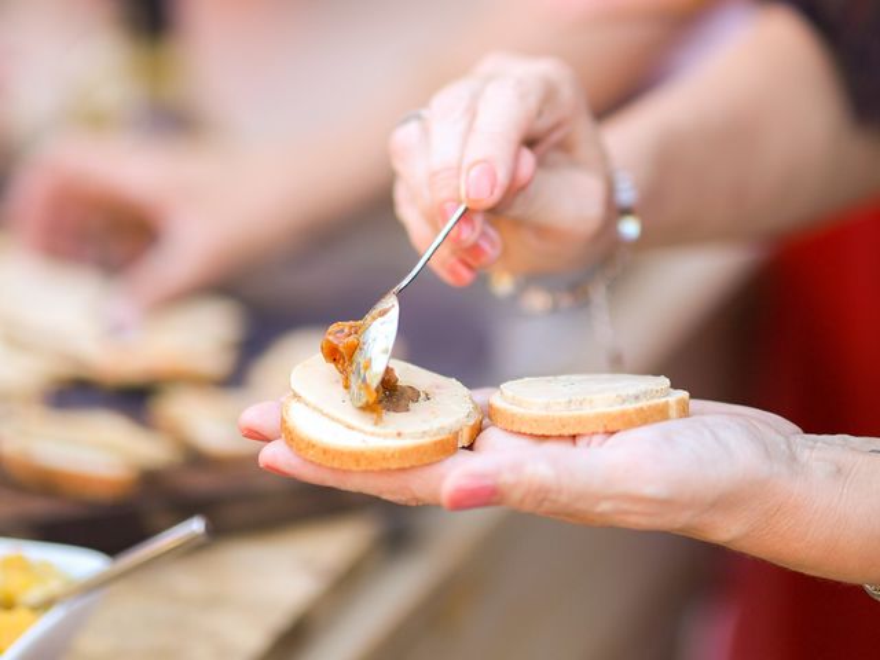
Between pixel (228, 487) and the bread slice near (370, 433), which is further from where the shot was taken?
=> It would be pixel (228, 487).
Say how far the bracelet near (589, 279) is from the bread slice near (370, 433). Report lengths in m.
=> The distance is about 0.196 meters.
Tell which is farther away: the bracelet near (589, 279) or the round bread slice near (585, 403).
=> the bracelet
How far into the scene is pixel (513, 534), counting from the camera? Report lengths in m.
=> It's about 0.699 meters away.
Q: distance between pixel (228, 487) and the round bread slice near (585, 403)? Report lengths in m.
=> ~0.191 meters
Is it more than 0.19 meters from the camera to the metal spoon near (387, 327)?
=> Yes.
